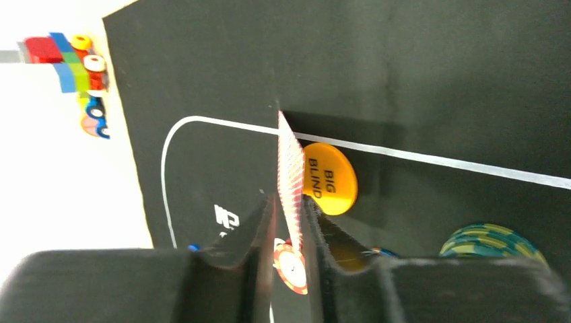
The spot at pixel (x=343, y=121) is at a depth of 17.2 cm.
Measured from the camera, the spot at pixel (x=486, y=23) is 11.3 cm away.
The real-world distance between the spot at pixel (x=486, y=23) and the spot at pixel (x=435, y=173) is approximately 6.6 cm.
